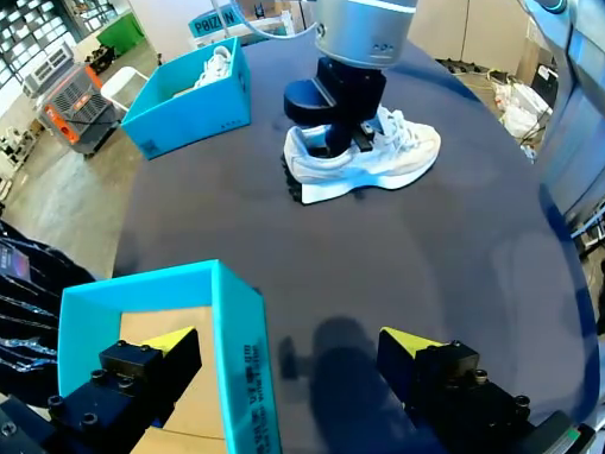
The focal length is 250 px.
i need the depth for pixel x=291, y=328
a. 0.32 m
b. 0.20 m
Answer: a
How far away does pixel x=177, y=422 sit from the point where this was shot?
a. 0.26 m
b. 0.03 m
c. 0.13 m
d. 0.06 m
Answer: a
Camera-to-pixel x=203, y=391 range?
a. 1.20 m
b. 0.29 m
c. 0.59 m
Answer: b
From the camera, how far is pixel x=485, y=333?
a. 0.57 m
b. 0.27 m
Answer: b
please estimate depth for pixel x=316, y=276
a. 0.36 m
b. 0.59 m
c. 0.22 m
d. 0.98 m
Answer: a
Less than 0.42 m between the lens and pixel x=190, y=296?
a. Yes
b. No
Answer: a
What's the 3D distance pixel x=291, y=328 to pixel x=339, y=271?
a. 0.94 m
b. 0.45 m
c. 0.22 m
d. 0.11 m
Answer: d
